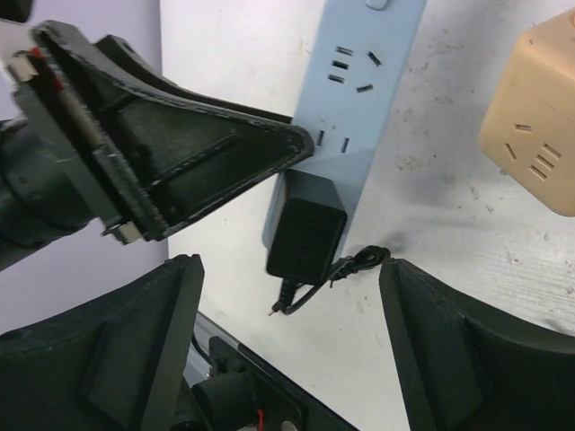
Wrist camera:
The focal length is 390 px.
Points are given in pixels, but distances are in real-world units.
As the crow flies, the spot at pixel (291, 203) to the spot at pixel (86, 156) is 93 mm.
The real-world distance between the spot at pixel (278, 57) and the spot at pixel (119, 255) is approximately 440 mm.
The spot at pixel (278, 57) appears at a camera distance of 373 mm.
